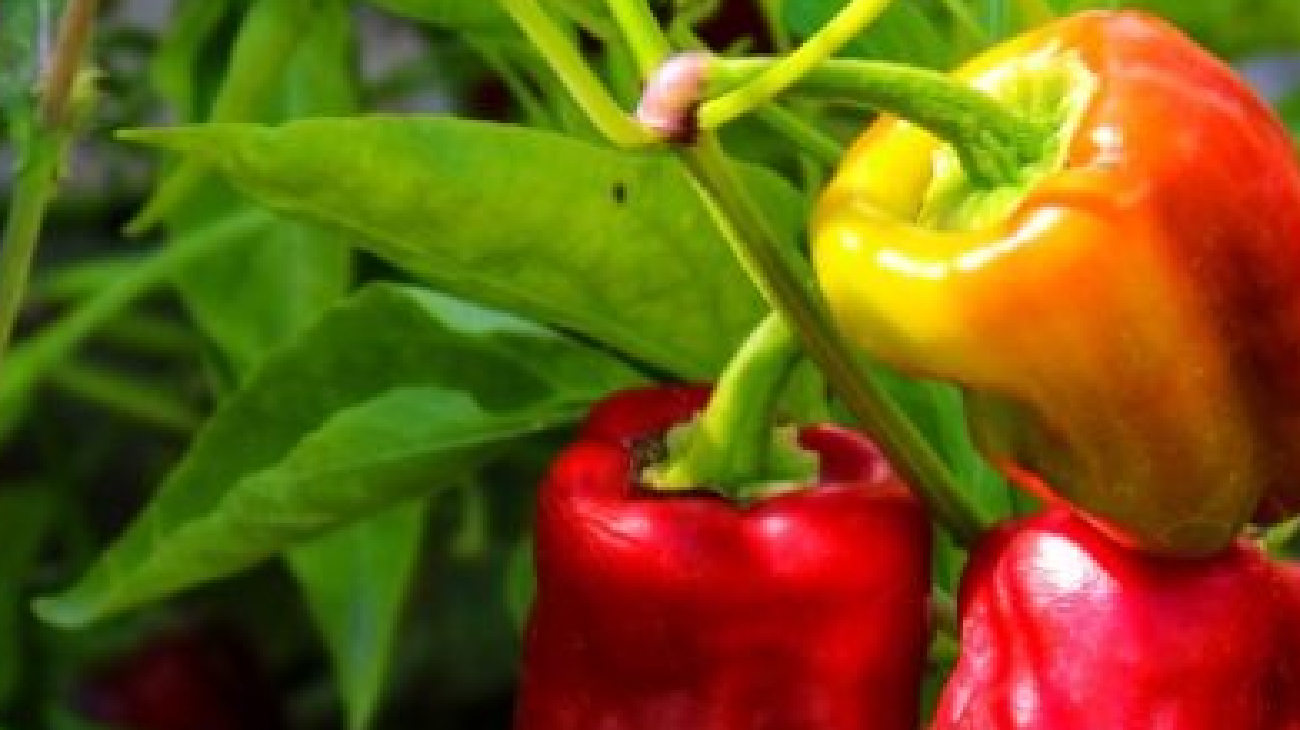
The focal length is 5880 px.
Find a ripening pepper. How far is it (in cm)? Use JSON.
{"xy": [718, 695], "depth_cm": 88.7}
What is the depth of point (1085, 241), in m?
0.805
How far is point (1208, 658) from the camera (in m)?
0.851
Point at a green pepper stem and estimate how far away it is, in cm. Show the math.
Pixel: (828, 341)
Endpoints: (685, 145), (971, 535)
Apparent size = sqrt((971 - 685)^2 + (535 - 145)^2) = 484 px
Physical size: about 7.0 cm
Depth = focal length * physical size / apparent size = 5880 * 7.0 / 484 = 85.0 cm
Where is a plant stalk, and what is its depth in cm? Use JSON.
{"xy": [45, 148], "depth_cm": 84.2}
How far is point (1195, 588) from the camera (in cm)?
85.2
